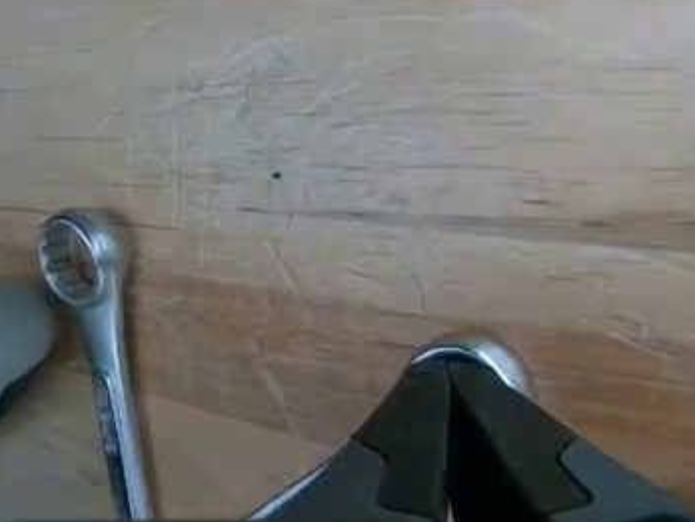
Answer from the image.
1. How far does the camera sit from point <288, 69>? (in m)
0.104 metres
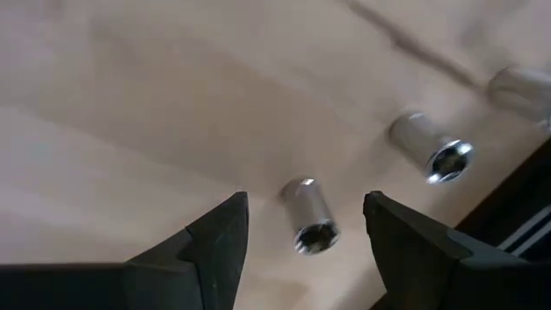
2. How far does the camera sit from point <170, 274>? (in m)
0.048 metres
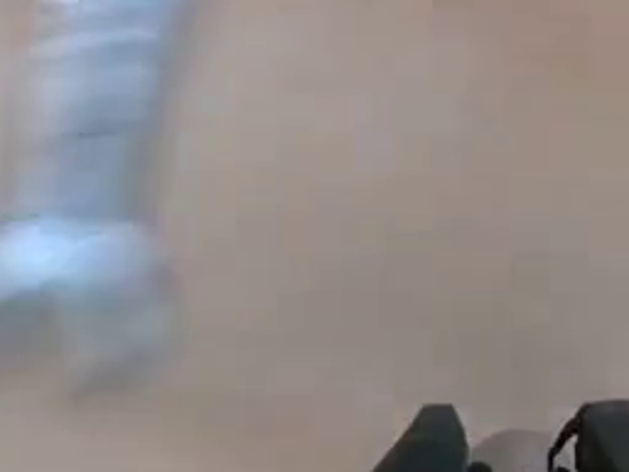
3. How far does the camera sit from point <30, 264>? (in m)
0.135 metres
